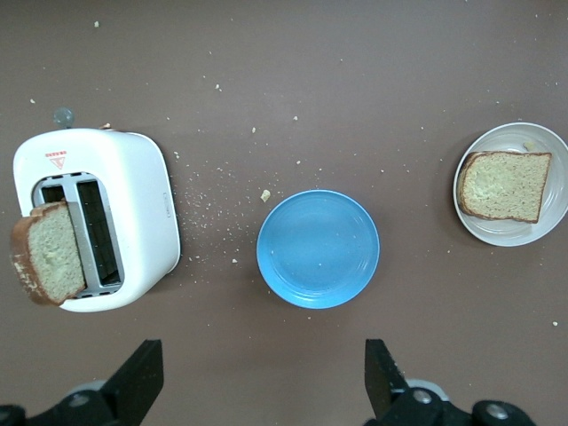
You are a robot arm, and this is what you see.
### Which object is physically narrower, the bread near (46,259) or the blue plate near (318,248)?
bread

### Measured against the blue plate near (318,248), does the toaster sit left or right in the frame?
left

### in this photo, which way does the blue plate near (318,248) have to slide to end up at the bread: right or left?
left

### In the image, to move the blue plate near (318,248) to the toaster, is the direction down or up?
up

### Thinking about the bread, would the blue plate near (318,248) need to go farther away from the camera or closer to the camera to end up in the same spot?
closer

